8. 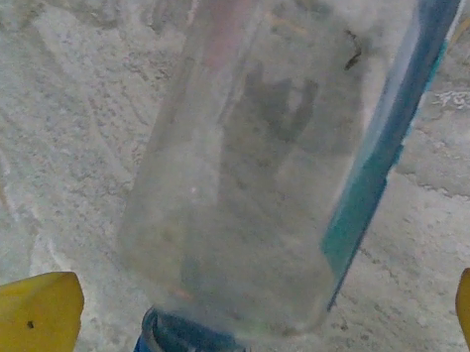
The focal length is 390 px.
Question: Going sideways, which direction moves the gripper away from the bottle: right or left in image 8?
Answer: left

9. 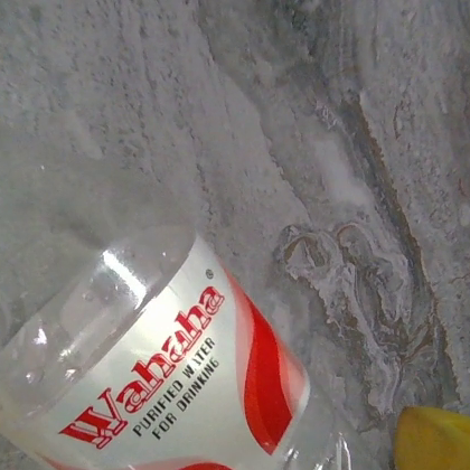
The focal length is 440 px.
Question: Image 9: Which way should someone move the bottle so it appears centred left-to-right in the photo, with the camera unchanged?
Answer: right

